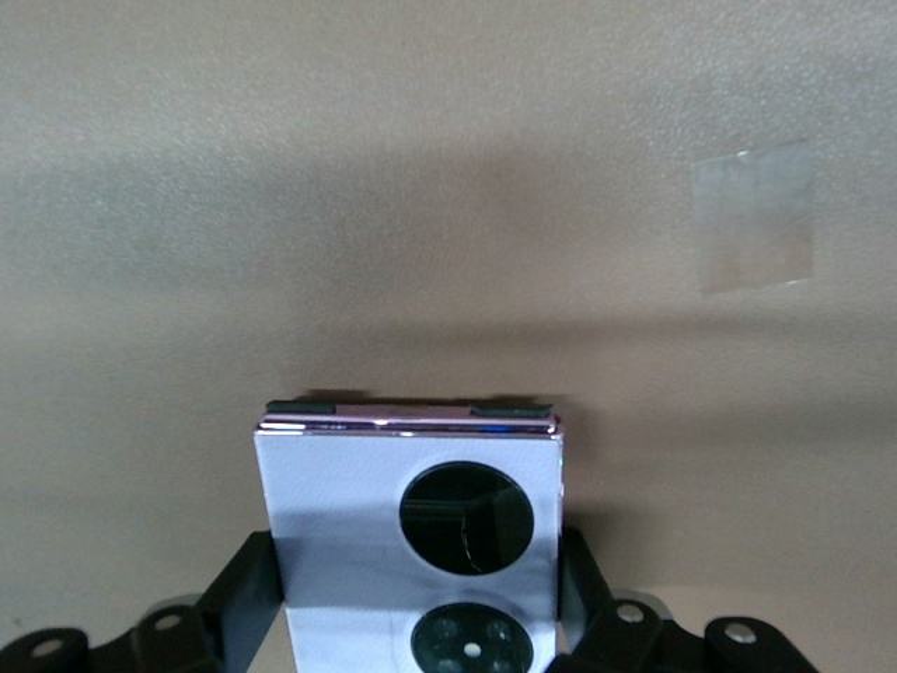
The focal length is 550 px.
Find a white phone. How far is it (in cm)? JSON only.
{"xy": [415, 540], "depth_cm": 13.5}
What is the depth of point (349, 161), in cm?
12.0
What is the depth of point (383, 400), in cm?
13.9
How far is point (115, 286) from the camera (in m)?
0.14
